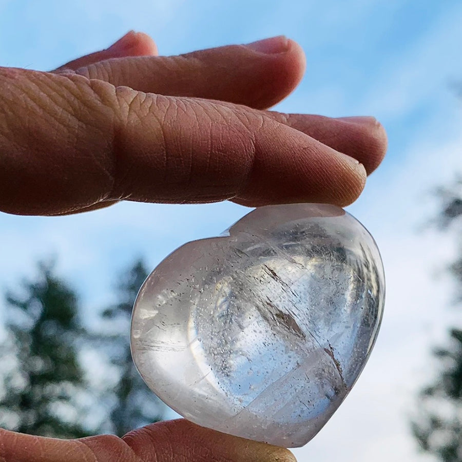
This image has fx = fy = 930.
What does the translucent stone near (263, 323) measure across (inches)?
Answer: 1.9 in
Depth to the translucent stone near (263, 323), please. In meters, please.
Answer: 0.171 m
